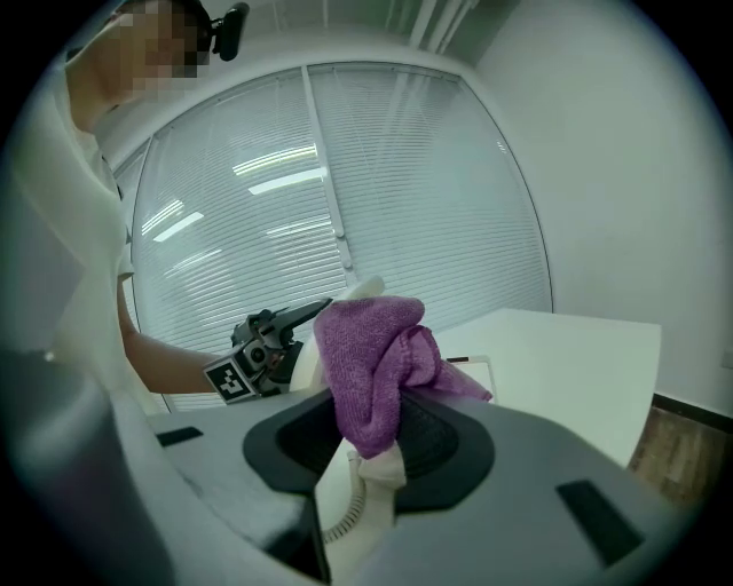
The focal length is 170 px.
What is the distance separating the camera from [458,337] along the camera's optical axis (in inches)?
21.02

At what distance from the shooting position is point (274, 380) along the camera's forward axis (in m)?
0.185

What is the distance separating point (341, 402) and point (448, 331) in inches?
24.35

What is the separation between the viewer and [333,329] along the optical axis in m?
0.090

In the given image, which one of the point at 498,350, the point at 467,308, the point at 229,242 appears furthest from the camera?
the point at 467,308

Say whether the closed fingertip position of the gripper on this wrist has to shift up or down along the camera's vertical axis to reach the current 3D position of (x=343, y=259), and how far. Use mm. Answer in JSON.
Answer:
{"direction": "up", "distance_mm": 173}

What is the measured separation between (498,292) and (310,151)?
1019mm

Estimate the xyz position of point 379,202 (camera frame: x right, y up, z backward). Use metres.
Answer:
(0.041, 0.357, -0.617)

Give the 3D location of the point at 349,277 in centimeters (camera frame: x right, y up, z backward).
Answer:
(-6.5, 5.8, -57.9)

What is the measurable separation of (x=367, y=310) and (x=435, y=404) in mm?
58

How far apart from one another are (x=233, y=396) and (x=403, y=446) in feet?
0.637

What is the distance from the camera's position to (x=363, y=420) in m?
0.080

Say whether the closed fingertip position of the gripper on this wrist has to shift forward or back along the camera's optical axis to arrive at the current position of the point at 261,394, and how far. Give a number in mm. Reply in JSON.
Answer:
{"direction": "forward", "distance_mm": 63}

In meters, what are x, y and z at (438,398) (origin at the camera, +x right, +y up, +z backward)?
(0.033, -0.050, -0.073)

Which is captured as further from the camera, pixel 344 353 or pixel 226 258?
pixel 226 258

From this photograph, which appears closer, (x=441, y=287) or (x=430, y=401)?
(x=430, y=401)

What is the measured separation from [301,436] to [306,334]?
21.92 inches

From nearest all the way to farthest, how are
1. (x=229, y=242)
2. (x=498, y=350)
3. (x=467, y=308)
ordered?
(x=498, y=350) → (x=229, y=242) → (x=467, y=308)

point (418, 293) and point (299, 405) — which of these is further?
point (418, 293)

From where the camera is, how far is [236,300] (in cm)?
54.6

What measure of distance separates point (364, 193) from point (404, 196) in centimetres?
16.1

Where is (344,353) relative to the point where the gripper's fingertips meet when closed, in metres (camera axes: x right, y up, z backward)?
(-0.006, 0.023, 0.021)

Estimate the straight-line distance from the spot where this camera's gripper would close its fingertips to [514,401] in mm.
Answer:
296

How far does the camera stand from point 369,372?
8.6 cm

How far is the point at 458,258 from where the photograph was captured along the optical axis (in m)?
0.663

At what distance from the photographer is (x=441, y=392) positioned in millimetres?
83

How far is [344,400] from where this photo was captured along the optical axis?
81mm
